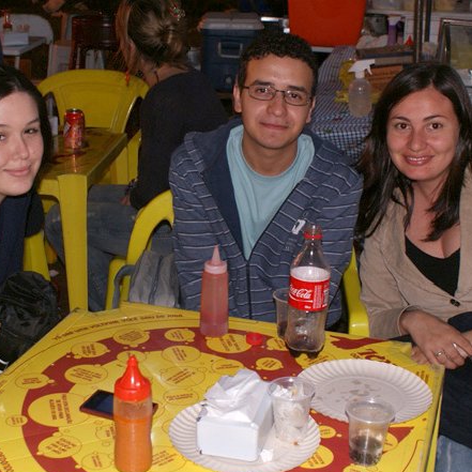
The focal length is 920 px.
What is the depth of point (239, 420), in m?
1.280
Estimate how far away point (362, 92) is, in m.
3.458
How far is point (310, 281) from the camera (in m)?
1.538
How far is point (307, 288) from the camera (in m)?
1.538
